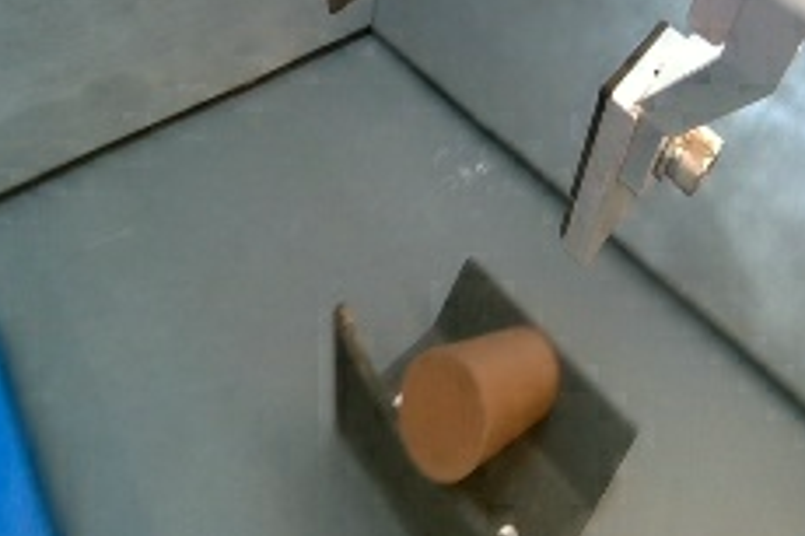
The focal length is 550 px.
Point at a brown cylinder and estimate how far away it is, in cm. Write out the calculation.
Pixel: (463, 404)
Edges: (441, 348), (510, 441)
Span in pixels = sqrt((510 - 441)^2 + (441 - 348)^2) = 116 px
Physical span ≈ 4.7 cm
Distance = focal length * physical span / span in pixels = 550 * 4.7 / 116 = 22.3 cm
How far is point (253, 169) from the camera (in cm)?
42.3
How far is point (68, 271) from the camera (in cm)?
35.0
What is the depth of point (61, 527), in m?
0.261
